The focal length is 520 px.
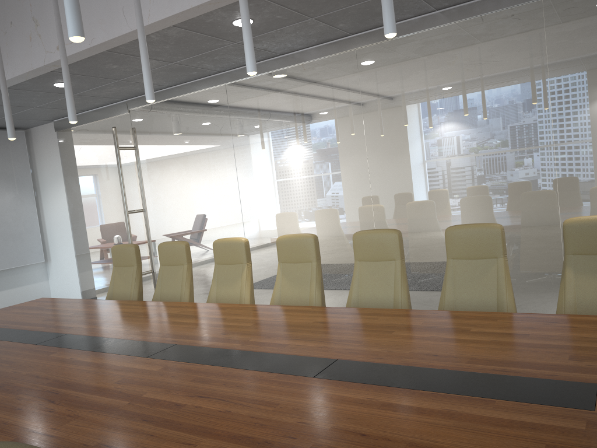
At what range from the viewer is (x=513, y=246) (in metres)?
5.41

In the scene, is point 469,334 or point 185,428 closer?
point 185,428

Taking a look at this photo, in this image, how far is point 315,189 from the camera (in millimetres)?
6587

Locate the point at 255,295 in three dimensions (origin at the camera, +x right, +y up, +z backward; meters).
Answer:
(-0.61, -1.01, -7.33)

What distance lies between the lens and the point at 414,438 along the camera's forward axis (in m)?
1.86

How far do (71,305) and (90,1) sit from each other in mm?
3085

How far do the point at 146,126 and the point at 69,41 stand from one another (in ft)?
8.71

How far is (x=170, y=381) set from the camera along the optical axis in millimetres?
2757

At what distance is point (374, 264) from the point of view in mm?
4319

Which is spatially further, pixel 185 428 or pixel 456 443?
pixel 185 428

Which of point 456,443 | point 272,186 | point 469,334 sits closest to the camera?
point 456,443

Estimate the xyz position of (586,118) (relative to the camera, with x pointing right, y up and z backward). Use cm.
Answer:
(273, 101, -491)

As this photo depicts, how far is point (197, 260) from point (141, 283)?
1941 millimetres

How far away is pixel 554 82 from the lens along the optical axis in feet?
16.5

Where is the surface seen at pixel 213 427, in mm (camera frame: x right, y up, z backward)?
(-353, -845, -2149)

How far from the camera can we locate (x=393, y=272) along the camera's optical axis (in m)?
4.22

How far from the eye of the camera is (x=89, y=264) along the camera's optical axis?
30.4ft

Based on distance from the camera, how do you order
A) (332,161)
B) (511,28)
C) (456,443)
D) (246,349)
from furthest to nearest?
(332,161) > (511,28) > (246,349) > (456,443)

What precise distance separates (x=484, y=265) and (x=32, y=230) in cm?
860

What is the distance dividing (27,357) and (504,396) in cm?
306

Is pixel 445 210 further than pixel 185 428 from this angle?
Yes

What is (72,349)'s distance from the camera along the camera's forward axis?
11.9 feet

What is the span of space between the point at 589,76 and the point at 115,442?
498 cm
